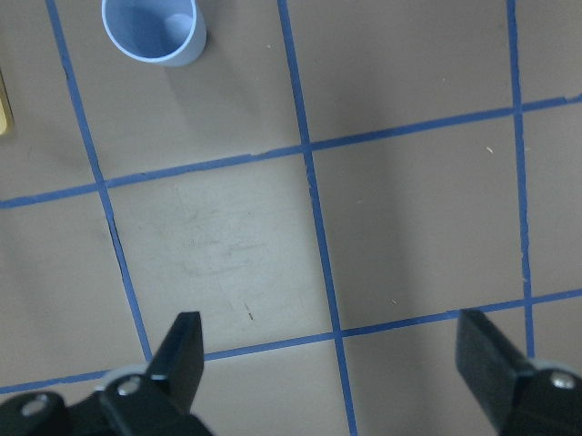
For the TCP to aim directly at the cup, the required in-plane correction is 16.5 cm to the left and 17.1 cm up.
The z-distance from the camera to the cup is 45.5 cm.
